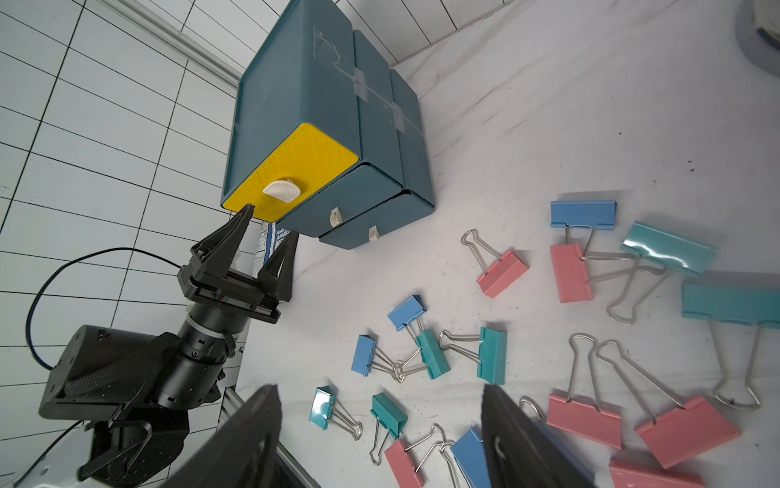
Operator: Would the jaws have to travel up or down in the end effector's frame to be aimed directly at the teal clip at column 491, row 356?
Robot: down
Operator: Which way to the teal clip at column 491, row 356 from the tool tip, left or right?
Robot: right
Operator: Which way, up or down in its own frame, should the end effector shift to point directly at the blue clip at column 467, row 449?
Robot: down
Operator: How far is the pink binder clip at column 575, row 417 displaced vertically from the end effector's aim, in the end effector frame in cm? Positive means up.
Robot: -14.4
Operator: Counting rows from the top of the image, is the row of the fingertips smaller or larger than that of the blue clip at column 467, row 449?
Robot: smaller
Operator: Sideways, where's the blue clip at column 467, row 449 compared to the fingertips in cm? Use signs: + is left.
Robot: -9.0
